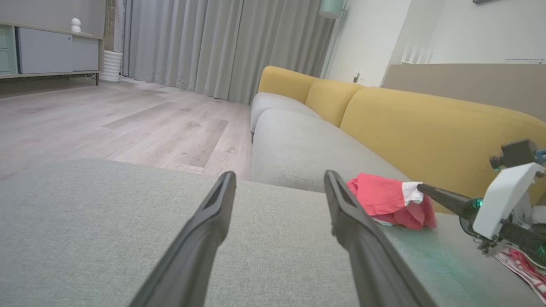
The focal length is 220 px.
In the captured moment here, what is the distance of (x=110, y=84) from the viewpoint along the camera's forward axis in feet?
8.538

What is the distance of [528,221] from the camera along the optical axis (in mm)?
221

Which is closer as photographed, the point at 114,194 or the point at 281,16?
the point at 114,194

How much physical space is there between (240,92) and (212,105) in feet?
2.499

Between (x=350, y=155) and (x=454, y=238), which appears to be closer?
(x=454, y=238)

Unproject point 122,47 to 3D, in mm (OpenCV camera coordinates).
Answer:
(-2091, -1468, 3129)

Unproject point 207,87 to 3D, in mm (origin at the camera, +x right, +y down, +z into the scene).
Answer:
(-988, -993, 3435)

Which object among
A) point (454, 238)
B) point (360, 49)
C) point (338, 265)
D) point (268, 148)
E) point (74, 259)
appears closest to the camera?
point (74, 259)

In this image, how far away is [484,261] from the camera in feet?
1.139

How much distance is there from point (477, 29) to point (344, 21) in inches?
75.84

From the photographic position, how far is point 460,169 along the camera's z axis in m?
0.698

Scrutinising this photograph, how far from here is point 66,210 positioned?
256 millimetres

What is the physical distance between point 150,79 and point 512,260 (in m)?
3.939

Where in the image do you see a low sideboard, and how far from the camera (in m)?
(45, 54), 1.668 m

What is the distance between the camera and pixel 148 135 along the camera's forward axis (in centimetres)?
147.6

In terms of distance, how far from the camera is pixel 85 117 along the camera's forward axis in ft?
4.908

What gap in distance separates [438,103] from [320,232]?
35.09 inches

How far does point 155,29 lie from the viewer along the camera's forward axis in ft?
10.340
